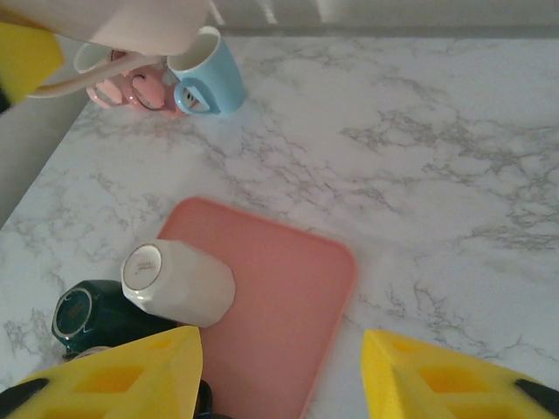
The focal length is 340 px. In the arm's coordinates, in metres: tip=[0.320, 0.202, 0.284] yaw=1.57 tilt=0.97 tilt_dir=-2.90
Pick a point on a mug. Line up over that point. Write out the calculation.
Mug: pixel (206, 70)
Where the gripper would land: (378, 383)
Gap right in the image ≈ -0.163 m
Gap up in the image ≈ 0.365 m
Image right, in the arm's axes = (cos(yaw), sin(yaw)) = (cos(1.57), sin(1.57)) = (0.001, 1.000)
Image up, in the arm's axes = (-sin(yaw), cos(yaw)) = (-1.000, 0.001)
Move = gap right · image right + gap up · image up = -0.163 · (0.001, 1.000) + 0.365 · (-1.000, 0.001) = (-0.365, -0.163) m
Goal = tip + move = (0.320, 0.202) + (-0.365, -0.163) = (-0.045, 0.039) m
Length of the move = √((-0.365)² + (-0.163)²) = 0.400 m
Lined up already (within 0.02 m)? 0.400 ≥ 0.02, so no
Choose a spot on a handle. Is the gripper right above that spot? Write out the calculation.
Handle: pixel (134, 60)
Where the gripper would land: (378, 383)
Gap right in the image ≈ -0.090 m
Gap up in the image ≈ 0.156 m
Image right, in the arm's axes = (cos(yaw), sin(yaw)) = (cos(1.57), sin(1.57)) = (0.001, 1.000)
Image up, in the arm's axes = (-sin(yaw), cos(yaw)) = (-1.000, 0.001)
Move = gap right · image right + gap up · image up = -0.090 · (0.001, 1.000) + 0.156 · (-1.000, 0.001) = (-0.156, -0.090) m
Goal = tip + move = (0.320, 0.202) + (-0.156, -0.090) = (0.164, 0.112) m
Length of the move = √((-0.156)² + (-0.090)²) = 0.180 m
Lined up (within 0.02 m)? 0.180 ≥ 0.02, so no
